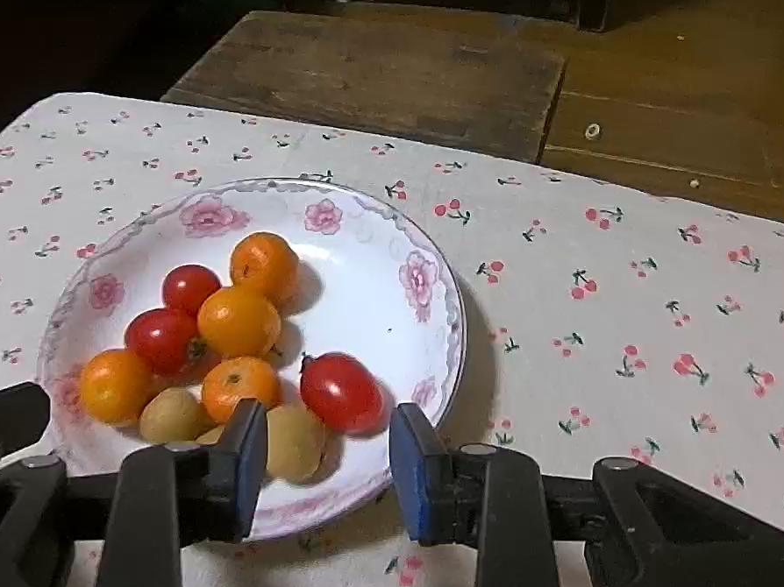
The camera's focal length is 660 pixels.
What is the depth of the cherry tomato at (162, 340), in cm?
29.8
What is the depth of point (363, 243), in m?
0.32
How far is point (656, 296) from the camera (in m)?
0.29
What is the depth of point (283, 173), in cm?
38.2
